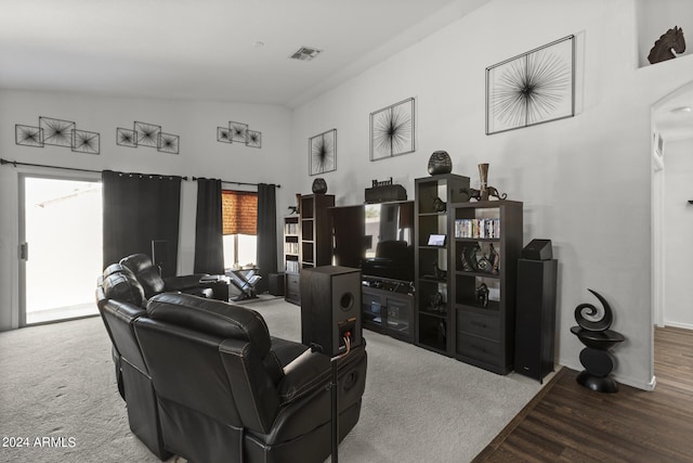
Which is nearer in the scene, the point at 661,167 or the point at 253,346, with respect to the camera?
the point at 253,346

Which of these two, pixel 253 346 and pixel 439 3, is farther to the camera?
pixel 439 3

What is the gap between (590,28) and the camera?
2869 millimetres

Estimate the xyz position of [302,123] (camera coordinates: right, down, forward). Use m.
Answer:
(-0.87, -2.15, 6.53)

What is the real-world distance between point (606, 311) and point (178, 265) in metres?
5.72

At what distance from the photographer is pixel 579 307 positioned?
9.21ft

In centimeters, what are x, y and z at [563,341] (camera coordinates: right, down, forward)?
(203, 102, 307)

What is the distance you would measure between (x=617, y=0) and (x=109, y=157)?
6305 mm

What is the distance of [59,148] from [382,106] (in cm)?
461

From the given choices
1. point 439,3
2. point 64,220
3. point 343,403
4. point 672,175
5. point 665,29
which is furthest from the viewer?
point 64,220

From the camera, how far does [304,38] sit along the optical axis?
4.01m

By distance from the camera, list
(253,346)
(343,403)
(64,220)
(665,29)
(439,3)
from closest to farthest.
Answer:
(253,346), (343,403), (665,29), (439,3), (64,220)

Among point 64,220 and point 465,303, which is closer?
point 465,303

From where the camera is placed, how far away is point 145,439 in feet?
6.42

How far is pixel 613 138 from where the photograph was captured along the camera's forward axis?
2.77m

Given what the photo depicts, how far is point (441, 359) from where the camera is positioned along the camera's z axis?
328 cm

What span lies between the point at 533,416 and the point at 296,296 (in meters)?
4.03

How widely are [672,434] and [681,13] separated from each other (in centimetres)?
321

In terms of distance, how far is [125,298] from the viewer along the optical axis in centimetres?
200

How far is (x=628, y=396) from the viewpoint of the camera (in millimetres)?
2537

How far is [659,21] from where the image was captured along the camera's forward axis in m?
2.75

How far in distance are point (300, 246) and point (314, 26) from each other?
3.17 metres

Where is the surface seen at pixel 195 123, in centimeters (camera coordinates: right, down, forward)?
(-265, -190, 577)
